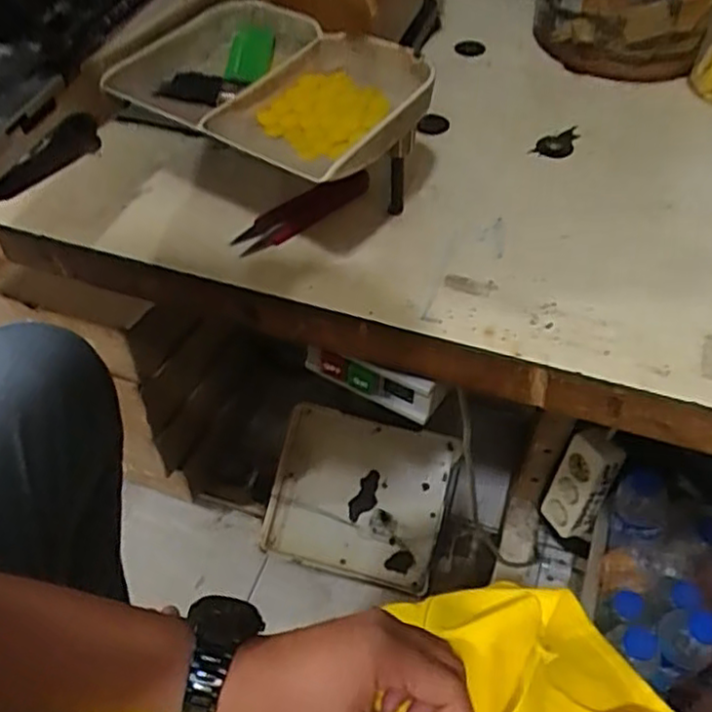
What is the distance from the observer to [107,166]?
0.479 metres

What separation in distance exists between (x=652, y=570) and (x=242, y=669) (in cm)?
64.1

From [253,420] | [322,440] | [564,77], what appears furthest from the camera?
[253,420]

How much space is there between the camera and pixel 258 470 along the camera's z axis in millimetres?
1177

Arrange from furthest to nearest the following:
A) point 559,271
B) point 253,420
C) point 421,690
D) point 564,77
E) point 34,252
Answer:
1. point 253,420
2. point 564,77
3. point 34,252
4. point 559,271
5. point 421,690

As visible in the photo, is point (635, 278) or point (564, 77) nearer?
point (635, 278)

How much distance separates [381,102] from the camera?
15.00 inches

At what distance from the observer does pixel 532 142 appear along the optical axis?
0.482m

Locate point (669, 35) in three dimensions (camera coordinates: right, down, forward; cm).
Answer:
(24.1, -24.6, 52.7)

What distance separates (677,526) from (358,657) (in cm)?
68.7

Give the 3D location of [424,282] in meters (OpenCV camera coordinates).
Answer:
(0.041, -0.044, 0.411)

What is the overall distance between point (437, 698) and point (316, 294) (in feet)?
0.762

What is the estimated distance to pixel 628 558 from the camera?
0.834 m

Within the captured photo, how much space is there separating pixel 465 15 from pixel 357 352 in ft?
1.380

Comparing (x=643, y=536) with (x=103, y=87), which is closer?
(x=103, y=87)

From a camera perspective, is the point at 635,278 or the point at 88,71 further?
the point at 635,278

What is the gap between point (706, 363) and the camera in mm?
370

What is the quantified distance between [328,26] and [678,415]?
0.295m

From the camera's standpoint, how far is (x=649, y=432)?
0.378 meters

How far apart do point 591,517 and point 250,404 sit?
1.936 feet

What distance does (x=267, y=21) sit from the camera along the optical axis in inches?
16.58

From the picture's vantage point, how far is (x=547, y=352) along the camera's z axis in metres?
0.374

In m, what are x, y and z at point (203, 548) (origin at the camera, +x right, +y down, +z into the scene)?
(-0.236, 0.298, 1.063)
